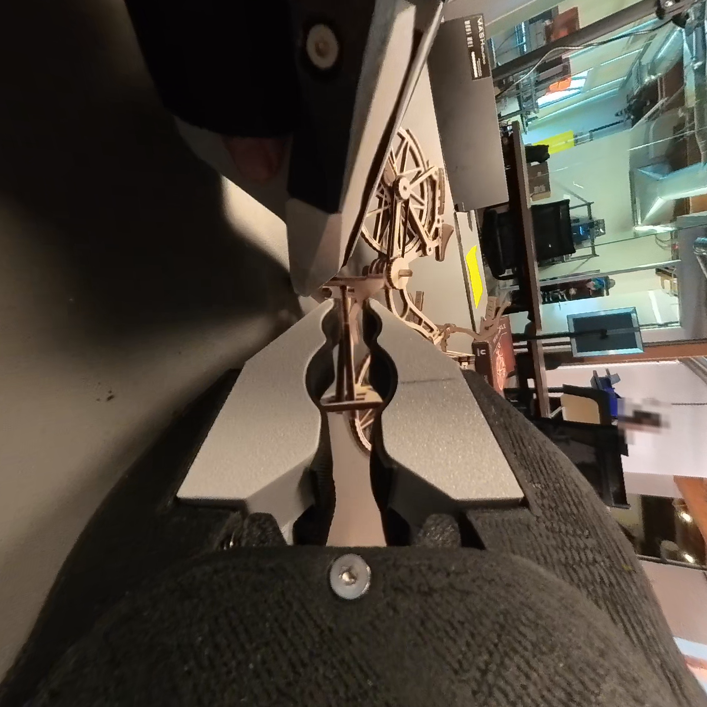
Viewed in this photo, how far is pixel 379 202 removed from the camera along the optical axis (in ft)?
0.577

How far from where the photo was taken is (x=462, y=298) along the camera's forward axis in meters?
0.433

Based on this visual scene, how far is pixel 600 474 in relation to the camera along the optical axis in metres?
1.844

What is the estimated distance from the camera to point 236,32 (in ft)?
0.210

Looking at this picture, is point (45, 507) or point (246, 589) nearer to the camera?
point (246, 589)

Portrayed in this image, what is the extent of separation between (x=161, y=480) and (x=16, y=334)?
0.141 feet

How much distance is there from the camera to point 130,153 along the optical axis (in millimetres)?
93

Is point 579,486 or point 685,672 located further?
point 579,486

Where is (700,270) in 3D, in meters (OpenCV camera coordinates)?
(4.587, -1.114, 4.567)

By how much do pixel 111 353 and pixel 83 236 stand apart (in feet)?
0.095

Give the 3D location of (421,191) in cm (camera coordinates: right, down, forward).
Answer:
(4.0, -9.6, 20.0)

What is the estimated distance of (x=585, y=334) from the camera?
189.2cm

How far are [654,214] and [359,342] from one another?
658.3 cm

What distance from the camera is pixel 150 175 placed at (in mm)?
98

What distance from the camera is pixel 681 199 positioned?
4.559 m

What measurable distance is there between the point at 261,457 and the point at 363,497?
127 mm

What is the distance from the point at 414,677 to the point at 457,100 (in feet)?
1.996

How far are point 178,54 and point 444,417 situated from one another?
0.316 ft

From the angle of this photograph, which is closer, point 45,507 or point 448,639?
point 448,639

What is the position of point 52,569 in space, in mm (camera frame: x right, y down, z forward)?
(-63, 45, 76)

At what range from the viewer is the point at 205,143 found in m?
0.097
